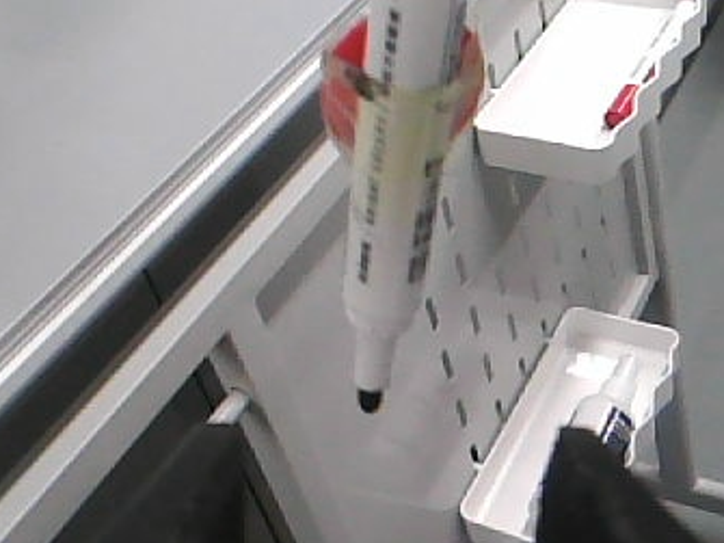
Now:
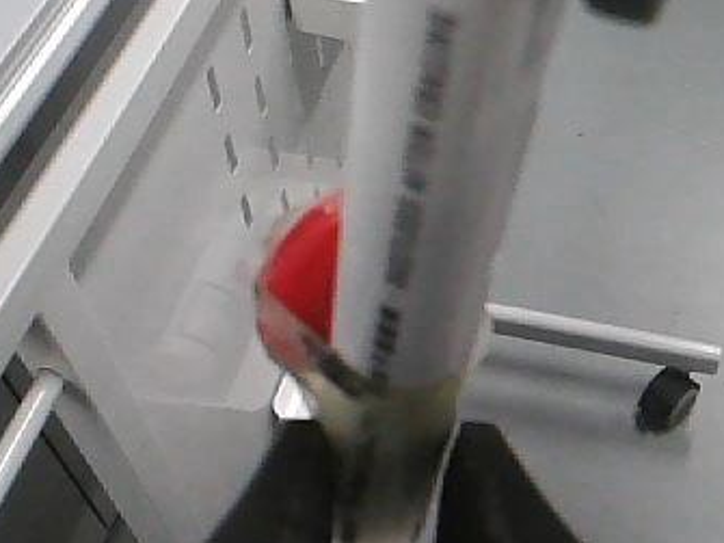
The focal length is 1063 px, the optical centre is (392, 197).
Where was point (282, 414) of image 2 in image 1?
[469, 518]
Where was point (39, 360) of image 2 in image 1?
[232, 379]
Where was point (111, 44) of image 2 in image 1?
[310, 146]
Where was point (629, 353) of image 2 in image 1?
out of view
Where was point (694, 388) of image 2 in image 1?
out of view
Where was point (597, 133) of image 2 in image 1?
out of view
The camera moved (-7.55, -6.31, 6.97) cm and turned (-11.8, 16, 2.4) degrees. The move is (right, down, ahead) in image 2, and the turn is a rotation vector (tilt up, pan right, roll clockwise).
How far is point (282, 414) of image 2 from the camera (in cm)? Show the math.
Same point in image 1: (469, 518)
Lens distortion: small
Without the rotation = (469, 518) rotated by (11.8, -16, -2.4) degrees = (179, 295)
Parallax in y = 295 - 414 = -119 px
Pixels from centre = 295 - 197 = 98 px
Depth = (focal length * move down - pixels from centre * move ahead) / parallax = (1063 * (-6.31) - 98 * 6.97) / (-119) = (-6707.53 - 683.06) / (-119) = -7390.59 / (-119) = 62.1 cm
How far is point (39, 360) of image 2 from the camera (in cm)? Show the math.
Same point in image 1: (232, 379)
Lens distortion: small
Without the rotation = (232, 379) rotated by (11.8, -16, -2.4) degrees = (-86, 176)
Parallax in y = 176 - 360 = -184 px
Pixels from centre = 176 - 197 = -21 px
Depth = (focal length * move down - pixels from centre * move ahead) / parallax = (1063 * (-6.31) - (-21) * 6.97) / (-184) = (-6707.53 - (-146.37)) / (-184) = -6561.16 / (-184) = 35.7 cm
